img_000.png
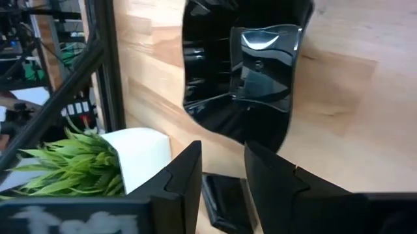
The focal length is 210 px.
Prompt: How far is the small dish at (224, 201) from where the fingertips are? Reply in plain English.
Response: My estimate: 10.9 centimeters.

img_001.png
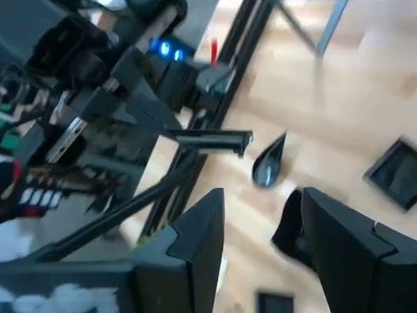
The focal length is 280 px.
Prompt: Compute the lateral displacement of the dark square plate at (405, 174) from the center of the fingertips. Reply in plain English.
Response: Looks like 17.5 centimeters right.

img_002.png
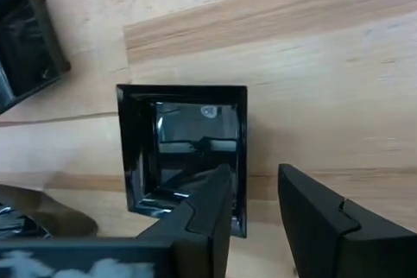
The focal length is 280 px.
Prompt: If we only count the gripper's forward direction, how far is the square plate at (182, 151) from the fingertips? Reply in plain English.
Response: 2.3 centimeters or so.

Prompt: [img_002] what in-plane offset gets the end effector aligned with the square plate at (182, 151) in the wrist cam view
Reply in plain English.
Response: Translate 3.5 centimeters left and 0.1 centimeters up.

